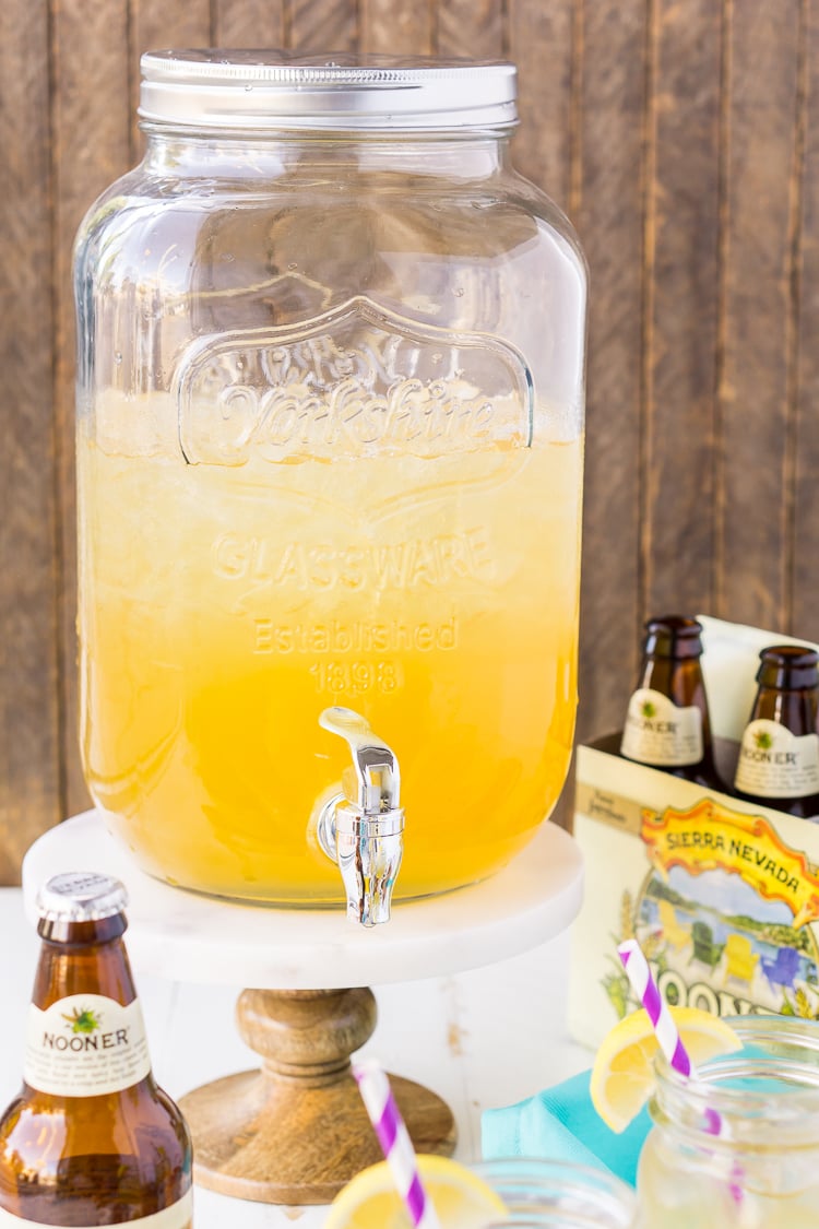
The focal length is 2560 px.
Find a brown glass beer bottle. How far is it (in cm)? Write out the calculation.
Pixel: (672, 705)
Opposite edges: (667, 615), (676, 776)
Span in the image = √((676 - 667)² + (776 - 615)²) = 161 px
Real span ≈ 6.3 cm
Distance from the camera = focal length × real span / span in the image = 2560 × 6.3 / 161 = 100.2 cm
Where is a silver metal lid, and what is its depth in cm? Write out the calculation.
Pixel: (323, 90)
Opposite edges: (142, 86), (514, 97)
Span in the image = √((514 - 142)² + (97 - 86)²) = 372 px
Real span ≈ 12.5 cm
Distance from the camera = focal length × real span / span in the image = 2560 × 12.5 / 372 = 86.0 cm
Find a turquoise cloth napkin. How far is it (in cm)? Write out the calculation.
Pixel: (564, 1131)
Opposite edges: (482, 1119), (642, 1142)
Span in the image = √((642 - 482)² + (1142 - 1119)²) = 162 px
Real span ≈ 5.6 cm
Distance from the camera = focal length × real span / span in the image = 2560 × 5.6 / 162 = 88.5 cm
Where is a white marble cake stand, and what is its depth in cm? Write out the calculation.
Pixel: (312, 999)
Opposite edges: (32, 914), (572, 920)
Span in the image = √((572 - 32)² + (920 - 914)²) = 540 px
Real span ≈ 19.8 cm
Distance from the camera = focal length × real span / span in the image = 2560 × 19.8 / 540 = 93.9 cm
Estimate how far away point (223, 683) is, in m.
0.87
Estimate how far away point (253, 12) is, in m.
1.14
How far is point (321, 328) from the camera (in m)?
0.86
